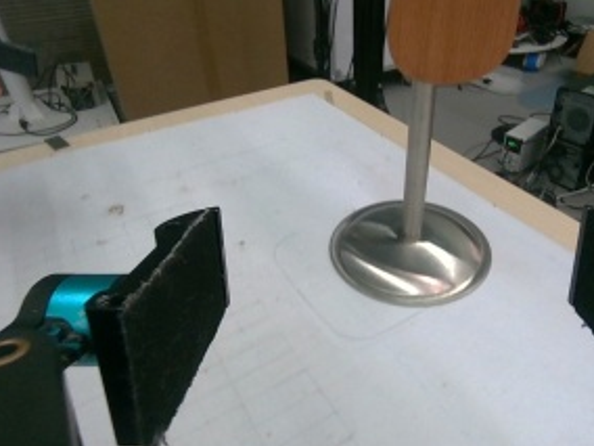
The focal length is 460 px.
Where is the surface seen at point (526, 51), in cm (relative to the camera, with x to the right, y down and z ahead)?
(133.6, -100.5, 249.4)

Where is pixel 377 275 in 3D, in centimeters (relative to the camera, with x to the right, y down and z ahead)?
(6.9, 4.5, 38.4)

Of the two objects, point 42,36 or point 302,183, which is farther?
point 42,36

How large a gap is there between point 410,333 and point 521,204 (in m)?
0.219

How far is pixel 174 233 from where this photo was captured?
86mm

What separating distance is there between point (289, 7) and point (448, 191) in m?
2.109

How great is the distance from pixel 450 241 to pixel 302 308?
0.151 metres

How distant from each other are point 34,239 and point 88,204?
0.213 ft

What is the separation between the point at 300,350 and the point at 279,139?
1.144ft

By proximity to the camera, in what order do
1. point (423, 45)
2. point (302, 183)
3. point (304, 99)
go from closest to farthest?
point (423, 45) → point (302, 183) → point (304, 99)

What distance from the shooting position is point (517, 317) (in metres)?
0.338

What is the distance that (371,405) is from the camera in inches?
11.59

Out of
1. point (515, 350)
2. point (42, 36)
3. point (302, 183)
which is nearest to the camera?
point (515, 350)

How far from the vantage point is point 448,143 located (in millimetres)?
1929

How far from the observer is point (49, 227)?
19.35 inches

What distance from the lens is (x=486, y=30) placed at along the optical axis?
24.9 cm

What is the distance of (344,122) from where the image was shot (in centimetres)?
64.3

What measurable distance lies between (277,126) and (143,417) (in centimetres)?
60.2

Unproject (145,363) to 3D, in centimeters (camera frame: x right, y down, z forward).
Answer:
(-2.2, 2.1, 7.0)

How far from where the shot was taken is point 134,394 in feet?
0.223

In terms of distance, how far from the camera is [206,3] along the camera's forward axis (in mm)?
1825

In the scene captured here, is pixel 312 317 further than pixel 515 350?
Yes

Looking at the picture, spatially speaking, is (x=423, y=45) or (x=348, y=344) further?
(x=348, y=344)
